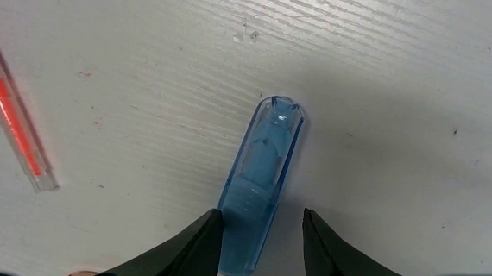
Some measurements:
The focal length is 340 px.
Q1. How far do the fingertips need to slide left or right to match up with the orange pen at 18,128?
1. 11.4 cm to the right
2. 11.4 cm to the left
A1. 2

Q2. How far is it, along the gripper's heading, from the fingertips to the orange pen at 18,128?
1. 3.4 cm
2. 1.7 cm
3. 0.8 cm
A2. 1

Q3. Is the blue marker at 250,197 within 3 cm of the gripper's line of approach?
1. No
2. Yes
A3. 2

